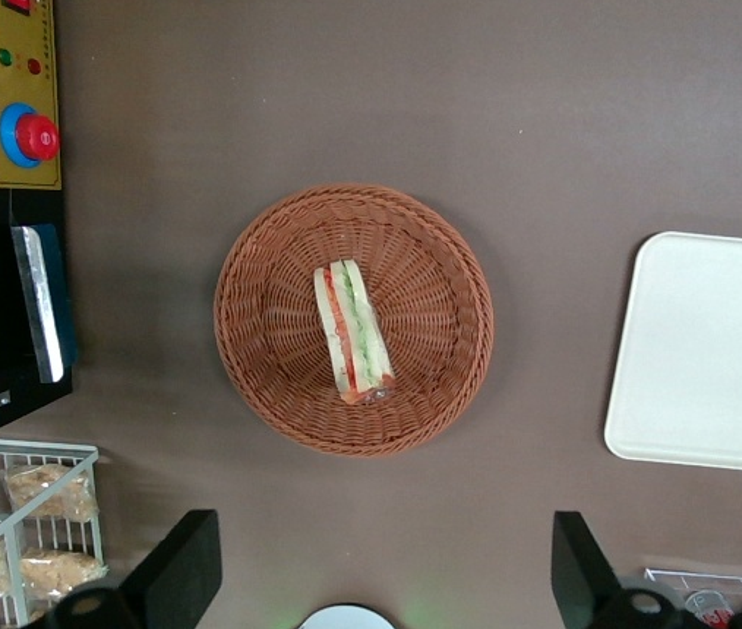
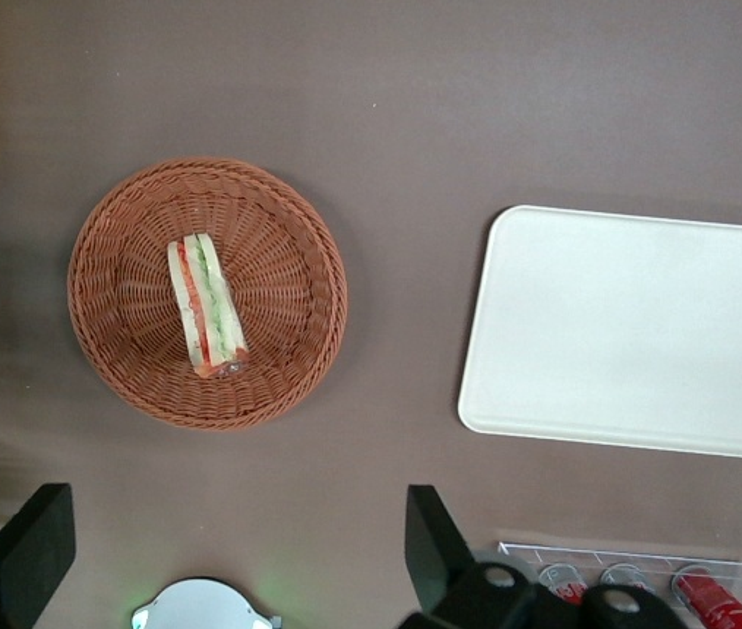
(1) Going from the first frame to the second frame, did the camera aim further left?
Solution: no
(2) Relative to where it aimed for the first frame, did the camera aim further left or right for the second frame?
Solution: right
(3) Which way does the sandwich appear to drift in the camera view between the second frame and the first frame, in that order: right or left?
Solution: right
